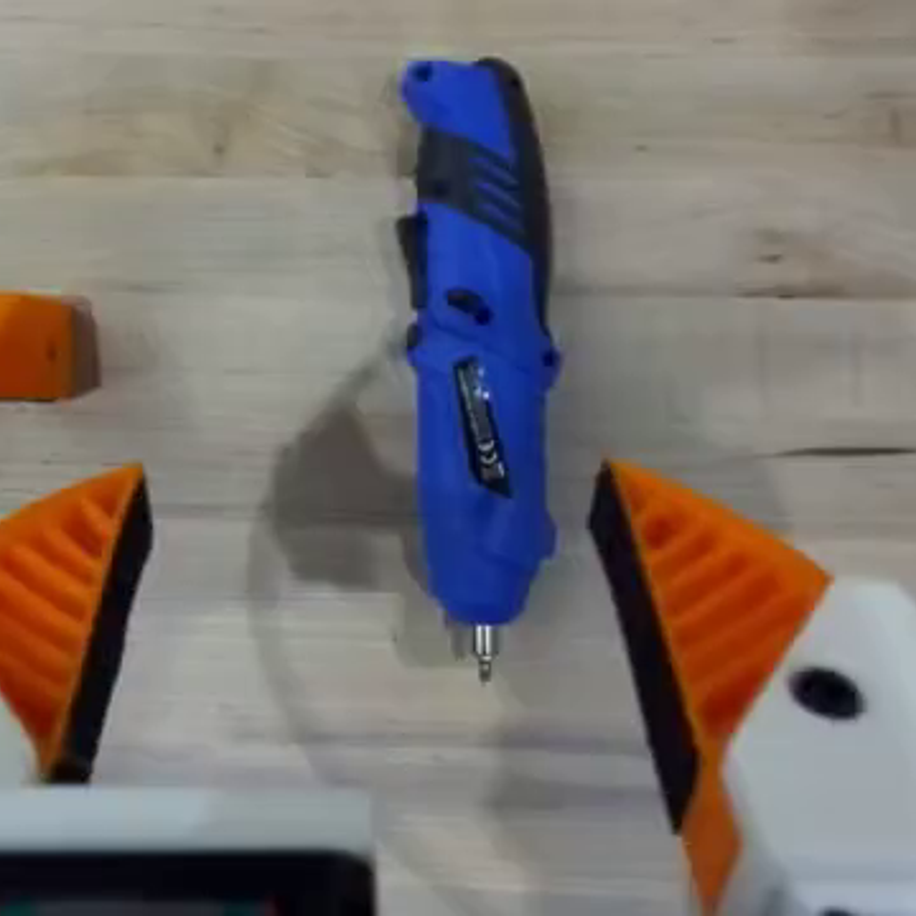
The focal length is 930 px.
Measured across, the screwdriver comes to two inches.
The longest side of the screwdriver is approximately eight inches.
